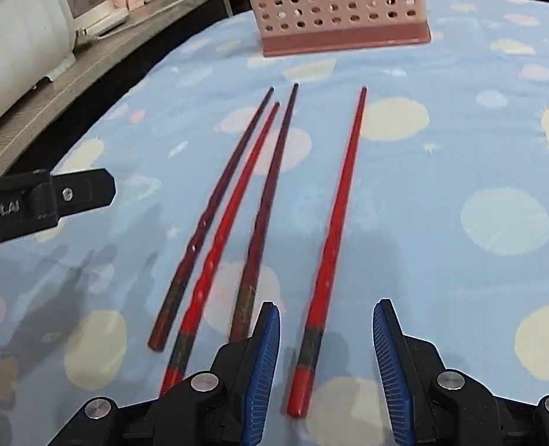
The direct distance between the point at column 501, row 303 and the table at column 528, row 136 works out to 128 mm.
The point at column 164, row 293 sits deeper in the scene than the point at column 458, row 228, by 31 mm.
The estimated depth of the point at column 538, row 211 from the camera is 153 mm.
